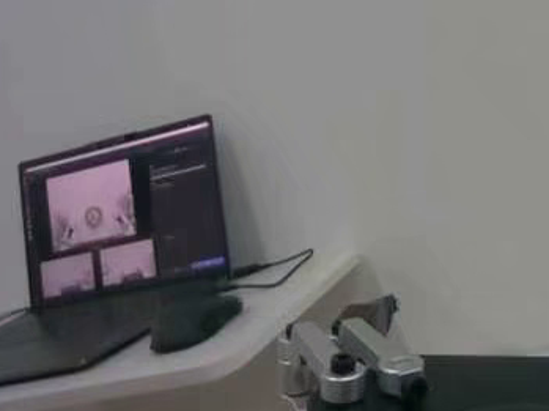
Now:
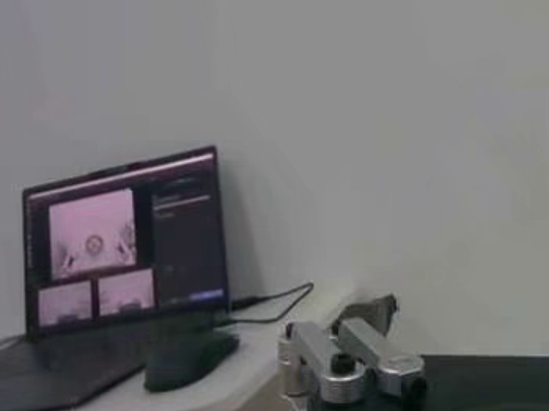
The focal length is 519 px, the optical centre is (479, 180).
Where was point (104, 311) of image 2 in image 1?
[107, 281]
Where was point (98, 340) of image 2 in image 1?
[102, 309]
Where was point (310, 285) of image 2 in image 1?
[310, 251]
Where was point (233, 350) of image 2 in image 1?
[237, 313]
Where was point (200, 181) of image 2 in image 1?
[196, 150]
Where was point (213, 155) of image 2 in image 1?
[208, 123]
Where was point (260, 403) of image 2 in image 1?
[265, 368]
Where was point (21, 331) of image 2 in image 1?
[25, 304]
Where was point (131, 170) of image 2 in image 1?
[127, 141]
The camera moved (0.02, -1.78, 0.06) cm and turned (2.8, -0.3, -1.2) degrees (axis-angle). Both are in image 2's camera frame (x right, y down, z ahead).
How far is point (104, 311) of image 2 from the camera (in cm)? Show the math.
Match in image 1: (107, 281)
Lens distortion: small
Without the rotation = (107, 281) rotated by (-2.8, 0.3, 1.2) degrees = (105, 299)
Shift in y = 299 - 311 = -12 px
Pixels from centre = 299 - 180 = 119 px
Depth = (focal length * move down - pixels from centre * move ahead) / shift = (519 * (-1.78) - 119 * 0.06) / (-12) = (-923.82 - 7.14) / (-12) = -930.96 / (-12) = 77.6 cm
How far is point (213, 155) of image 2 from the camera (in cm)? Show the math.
Match in image 1: (208, 123)
Lens distortion: small
Without the rotation = (208, 123) rotated by (-2.8, 0.3, 1.2) degrees = (214, 143)
Shift in y = 143 - 155 = -12 px
Pixels from centre = 143 - 180 = -37 px
Depth = (focal length * move down - pixels from centre * move ahead) / shift = (519 * (-1.78) - (-37) * 0.06) / (-12) = (-923.82 - (-2.22)) / (-12) = -921.6 / (-12) = 76.8 cm
